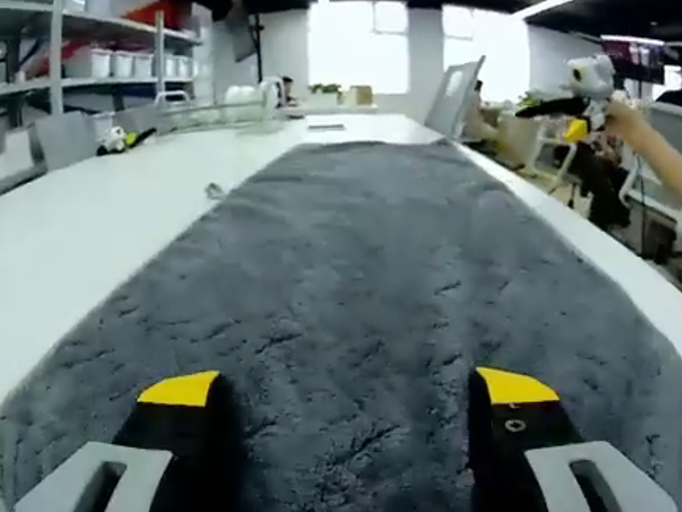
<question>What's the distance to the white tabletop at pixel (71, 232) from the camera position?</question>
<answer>10.6 inches</answer>
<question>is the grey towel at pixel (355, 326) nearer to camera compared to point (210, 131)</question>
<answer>Yes</answer>
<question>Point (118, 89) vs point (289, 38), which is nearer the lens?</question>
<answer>Point (118, 89)</answer>
